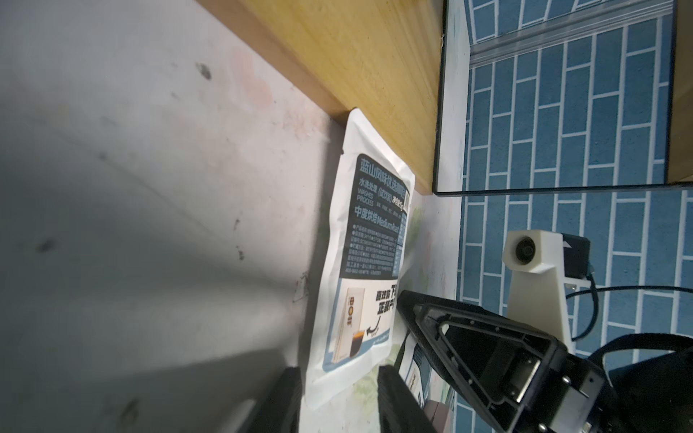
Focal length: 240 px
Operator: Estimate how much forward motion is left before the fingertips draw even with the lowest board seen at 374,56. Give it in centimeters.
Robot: 7.9 cm.
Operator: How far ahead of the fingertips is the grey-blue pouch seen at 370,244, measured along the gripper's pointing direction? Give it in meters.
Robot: 0.045 m.
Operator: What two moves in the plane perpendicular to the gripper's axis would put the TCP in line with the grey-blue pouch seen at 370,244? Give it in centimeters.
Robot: 1.6 cm right / 2.6 cm up.
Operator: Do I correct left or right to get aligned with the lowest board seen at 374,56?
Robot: Right.
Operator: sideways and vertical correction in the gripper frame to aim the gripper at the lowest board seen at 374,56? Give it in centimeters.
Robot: 1.7 cm right / 10.6 cm up.
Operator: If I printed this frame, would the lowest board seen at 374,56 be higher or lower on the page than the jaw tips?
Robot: Higher.
